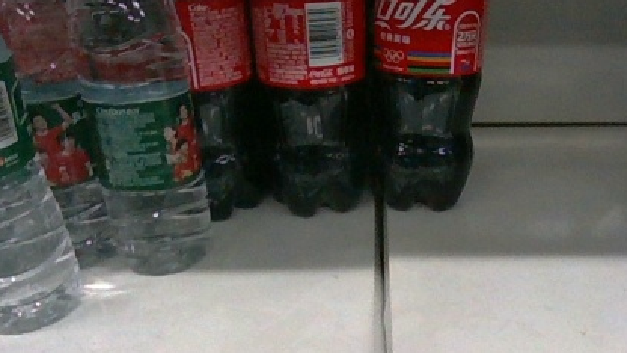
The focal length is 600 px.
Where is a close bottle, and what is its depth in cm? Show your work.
Location: (130, 42)
Edges: (81, 85), (188, 63)
Span in the image = sqrt((188 - 81)**2 + (85 - 63)**2) = 109 px
Physical span ~ 5.9 cm
Depth = focal length * physical span / span in the image = 600 * 5.9 / 109 = 32.5 cm
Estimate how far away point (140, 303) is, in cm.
36.9
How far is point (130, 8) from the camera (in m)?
0.323
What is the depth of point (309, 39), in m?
0.385
